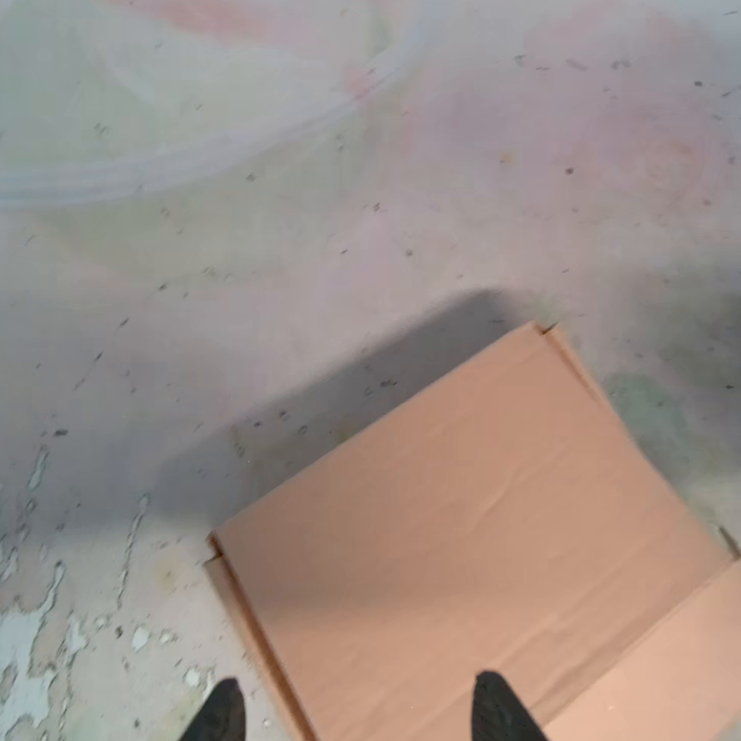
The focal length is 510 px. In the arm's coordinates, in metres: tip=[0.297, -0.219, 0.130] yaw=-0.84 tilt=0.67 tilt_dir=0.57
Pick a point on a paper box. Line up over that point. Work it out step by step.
Paper box: pixel (485, 536)
Spot straight below the gripper: (320, 615)
Error right in the picture ≈ 0.058 m
Error up in the picture ≈ 0.022 m
Picture right, in the arm's axes = (cos(yaw), sin(yaw)) = (cos(-0.84), sin(-0.84)) = (0.667, -0.745)
Picture up, in the arm's axes = (-sin(yaw), cos(yaw)) = (0.745, 0.667)
Move = error right × picture right + error up × picture up = 0.058 × (0.667, -0.745) + 0.022 × (0.745, 0.667) = (0.055, -0.029) m
Target = tip + move = (0.297, -0.219) + (0.055, -0.029) = (0.352, -0.248) m
Length of the move = √(0.055² + (-0.029)²) = 0.062 m
Lined up to begin with (within 0.02 m)? 0.062 ≥ 0.02, so no
